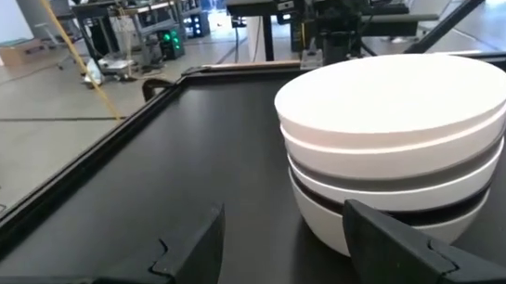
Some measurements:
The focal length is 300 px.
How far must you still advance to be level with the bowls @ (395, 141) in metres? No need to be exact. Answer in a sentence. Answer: The gripper's remaining advance to be level with the bowls @ (395, 141) is 0.07 metres.
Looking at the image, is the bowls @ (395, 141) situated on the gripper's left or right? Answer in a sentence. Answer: In this image, the bowls @ (395, 141) sits on the gripper's right.
